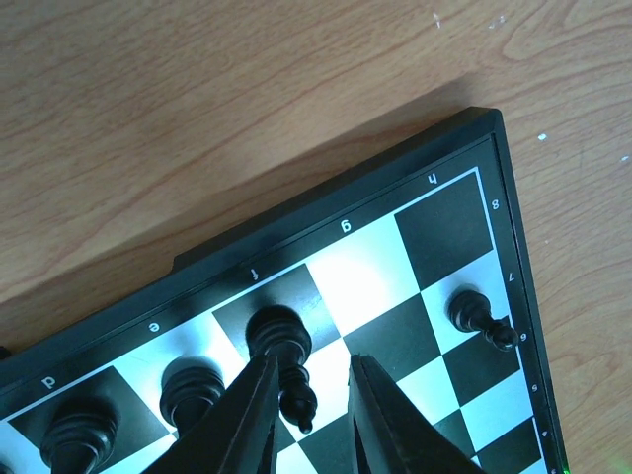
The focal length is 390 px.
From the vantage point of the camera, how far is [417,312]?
0.137m

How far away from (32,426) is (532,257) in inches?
7.52

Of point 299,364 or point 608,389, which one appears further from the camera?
point 608,389

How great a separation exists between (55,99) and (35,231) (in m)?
0.037

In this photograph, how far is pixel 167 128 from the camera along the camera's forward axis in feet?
0.362

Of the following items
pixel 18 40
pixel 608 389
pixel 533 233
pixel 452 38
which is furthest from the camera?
pixel 608 389

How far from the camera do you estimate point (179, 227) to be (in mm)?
120

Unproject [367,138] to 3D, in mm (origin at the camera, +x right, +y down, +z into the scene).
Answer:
(18, -33, 129)

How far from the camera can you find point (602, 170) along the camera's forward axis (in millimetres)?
163

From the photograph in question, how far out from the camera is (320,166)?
4.99 inches

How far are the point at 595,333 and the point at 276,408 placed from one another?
18.7cm

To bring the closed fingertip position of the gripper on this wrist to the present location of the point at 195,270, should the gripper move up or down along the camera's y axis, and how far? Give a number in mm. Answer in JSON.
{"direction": "up", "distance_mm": 25}

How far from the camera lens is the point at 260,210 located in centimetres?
12.6

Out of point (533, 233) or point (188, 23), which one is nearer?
point (188, 23)

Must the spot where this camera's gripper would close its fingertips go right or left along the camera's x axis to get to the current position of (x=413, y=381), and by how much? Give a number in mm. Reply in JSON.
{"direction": "right", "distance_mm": 38}

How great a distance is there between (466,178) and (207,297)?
0.293ft

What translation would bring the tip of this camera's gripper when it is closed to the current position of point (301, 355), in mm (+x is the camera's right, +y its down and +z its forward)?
(-4, 0, 19)

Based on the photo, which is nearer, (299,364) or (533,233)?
(299,364)

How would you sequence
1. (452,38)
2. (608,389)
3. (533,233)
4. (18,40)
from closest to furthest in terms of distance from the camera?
(18,40) < (452,38) < (533,233) < (608,389)

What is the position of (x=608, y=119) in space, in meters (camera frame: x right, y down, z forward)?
(0.121, -0.048, 0.155)

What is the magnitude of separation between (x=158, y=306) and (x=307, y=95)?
0.251 feet

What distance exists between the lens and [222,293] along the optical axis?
0.113 m

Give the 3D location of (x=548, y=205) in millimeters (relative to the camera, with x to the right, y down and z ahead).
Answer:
(99, -14, 161)

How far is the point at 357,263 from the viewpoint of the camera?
0.403 feet

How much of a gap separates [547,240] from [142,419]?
0.171 metres

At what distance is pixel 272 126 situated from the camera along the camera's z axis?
11.8 cm

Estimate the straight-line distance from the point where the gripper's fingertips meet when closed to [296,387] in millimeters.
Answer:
8
